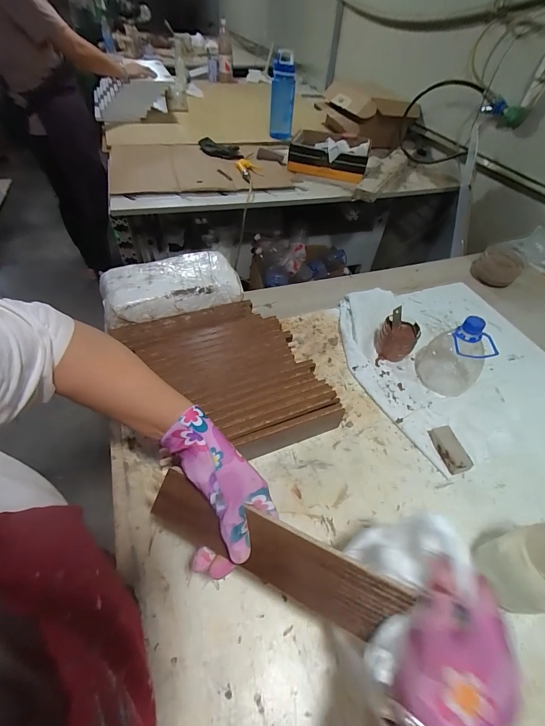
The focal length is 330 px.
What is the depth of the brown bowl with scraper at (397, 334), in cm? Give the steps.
Opposite edges: (414, 322), (379, 359)
Actual span ~ 9.8 cm
Apparent span = sqrt((414 - 379)**2 + (359 - 322)**2) = 51 px
Distance from the camera = focal length * actual span / apparent span = 330 * 9.8 / 51 = 63.4 cm
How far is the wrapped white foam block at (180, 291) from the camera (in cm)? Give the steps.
Opposite edges: (102, 304), (237, 274)
Actual span ~ 25.9 cm
Apparent span = sqrt((237 - 102)**2 + (304 - 274)**2) = 138 px
Distance from the camera = focal length * actual span / apparent span = 330 * 25.9 / 138 = 61.9 cm
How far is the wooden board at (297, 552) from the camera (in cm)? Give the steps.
Opposite edges: (164, 477), (408, 611)
Actual span ~ 26.1 cm
Apparent span = sqrt((408 - 164)**2 + (611 - 477)**2) = 278 px
Distance from the camera = focal length * actual span / apparent span = 330 * 26.1 / 278 = 31.0 cm
